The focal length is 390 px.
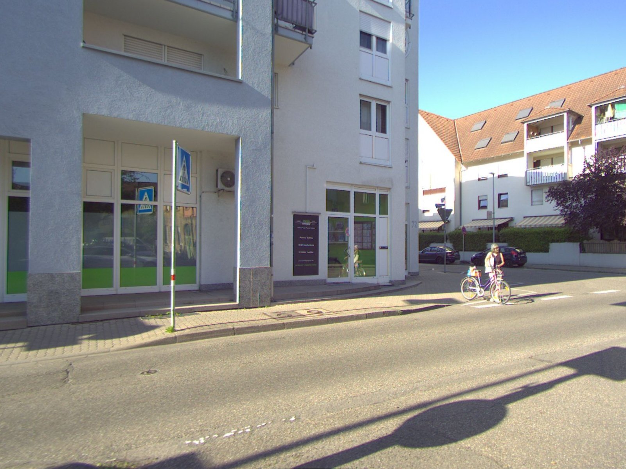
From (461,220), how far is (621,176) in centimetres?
1581

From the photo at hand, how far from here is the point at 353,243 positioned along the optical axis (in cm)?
1432

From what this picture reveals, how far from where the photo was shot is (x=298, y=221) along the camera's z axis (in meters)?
11.8

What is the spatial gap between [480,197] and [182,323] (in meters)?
34.7

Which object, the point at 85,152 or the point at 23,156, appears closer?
the point at 23,156

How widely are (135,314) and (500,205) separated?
112ft

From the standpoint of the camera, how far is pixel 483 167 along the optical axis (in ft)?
121

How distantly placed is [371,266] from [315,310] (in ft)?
15.2

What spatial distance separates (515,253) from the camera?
26.9 m

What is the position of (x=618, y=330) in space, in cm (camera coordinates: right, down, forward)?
(678, 206, 849)

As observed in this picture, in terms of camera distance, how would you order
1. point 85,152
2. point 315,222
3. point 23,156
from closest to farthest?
point 23,156 < point 85,152 < point 315,222

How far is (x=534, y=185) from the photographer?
33.0 m

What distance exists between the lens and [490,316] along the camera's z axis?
980cm

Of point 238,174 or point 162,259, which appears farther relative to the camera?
point 162,259

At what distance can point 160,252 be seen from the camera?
9971 millimetres

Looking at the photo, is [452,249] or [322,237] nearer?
[322,237]

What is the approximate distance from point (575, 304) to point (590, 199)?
18.2 metres

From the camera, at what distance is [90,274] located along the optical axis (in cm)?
920

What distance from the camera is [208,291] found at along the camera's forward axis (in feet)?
34.1

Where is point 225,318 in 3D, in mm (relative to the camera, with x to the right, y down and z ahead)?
(-2031, 1890, 8981)

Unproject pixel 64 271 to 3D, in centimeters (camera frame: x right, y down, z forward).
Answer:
(-471, 67, 733)

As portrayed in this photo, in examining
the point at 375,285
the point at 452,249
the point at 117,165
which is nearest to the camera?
the point at 117,165

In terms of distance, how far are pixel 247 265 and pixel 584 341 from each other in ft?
23.3
